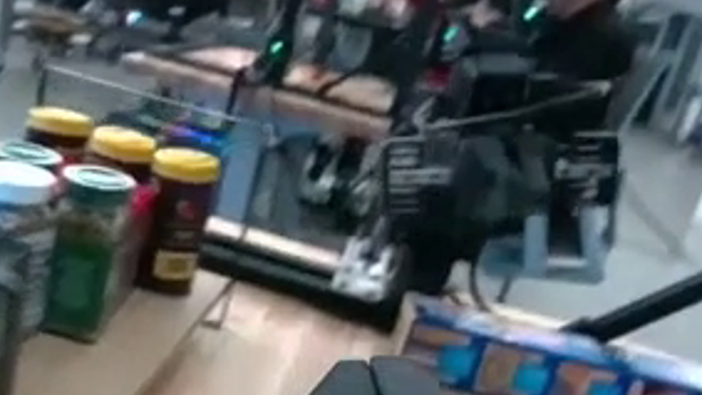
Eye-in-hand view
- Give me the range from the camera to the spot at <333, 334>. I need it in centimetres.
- 75.4 cm
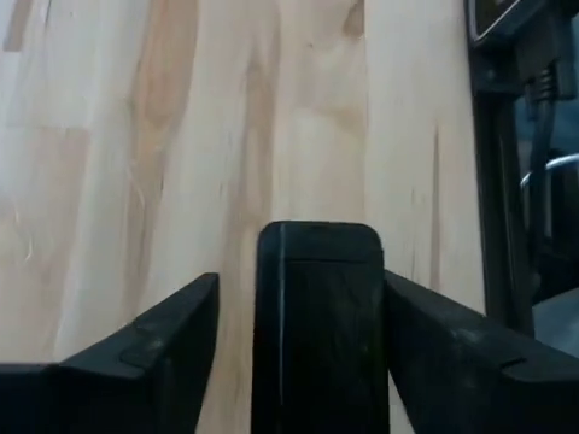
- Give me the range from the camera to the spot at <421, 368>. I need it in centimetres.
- 8.1 cm
